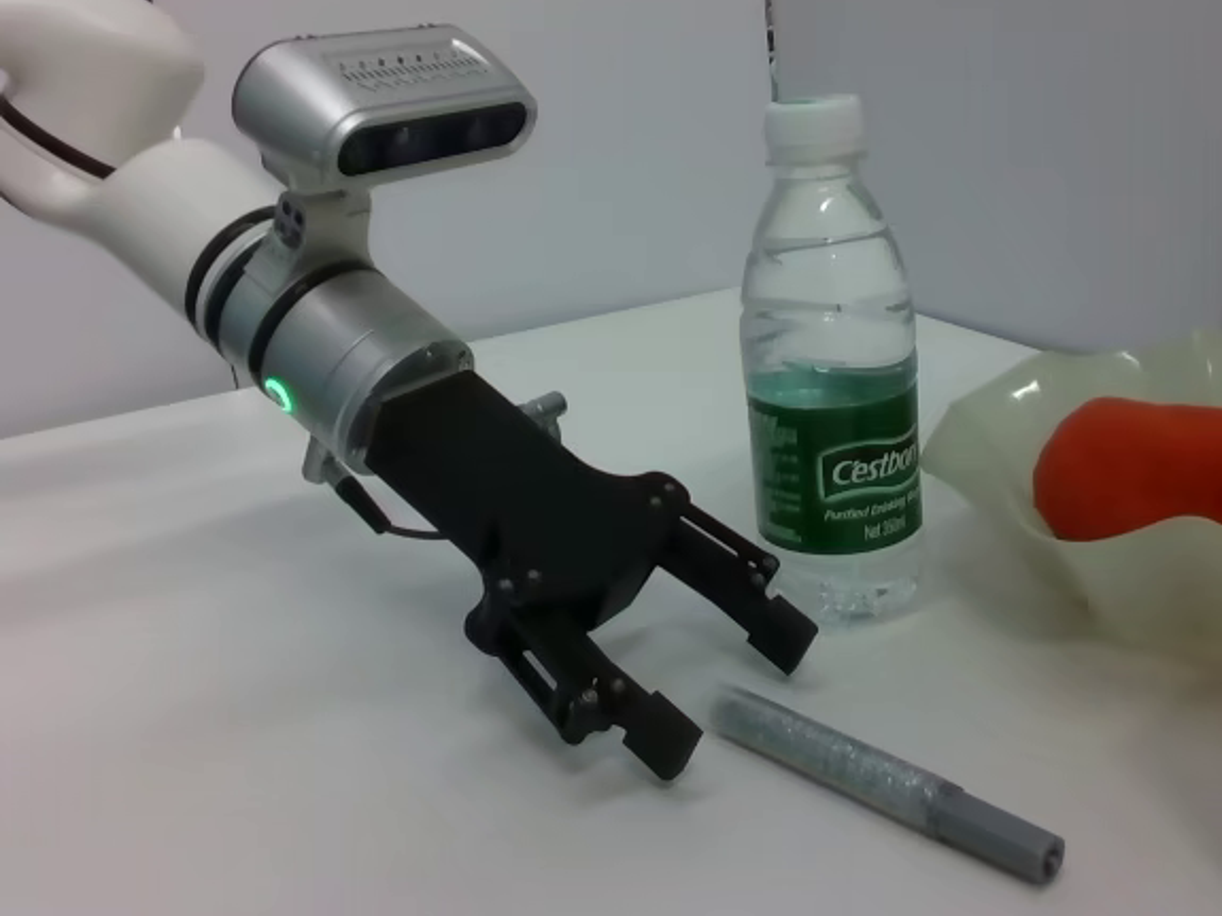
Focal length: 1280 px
> Judging by the image, how wide do you think the bottle at [829, 319] is? [cm] Leave out the unit.
5.7
